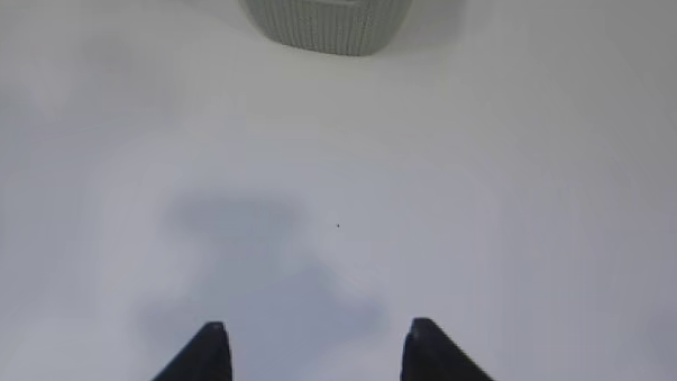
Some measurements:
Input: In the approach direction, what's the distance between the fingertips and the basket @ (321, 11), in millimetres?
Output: 353mm from the fingertips.
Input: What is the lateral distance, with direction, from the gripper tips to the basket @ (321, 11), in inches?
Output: My estimate is 0.5in to the right.
